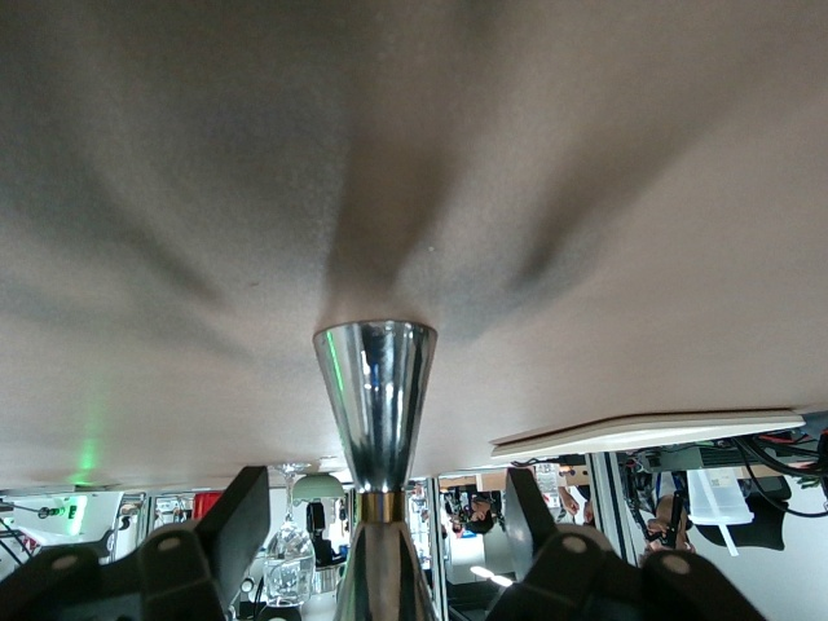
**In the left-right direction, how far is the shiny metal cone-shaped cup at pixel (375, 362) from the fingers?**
left 0.2 centimeters

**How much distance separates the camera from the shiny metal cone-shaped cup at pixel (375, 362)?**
~14.9 centimeters

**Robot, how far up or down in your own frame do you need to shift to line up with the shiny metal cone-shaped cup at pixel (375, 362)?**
up 5.0 centimeters

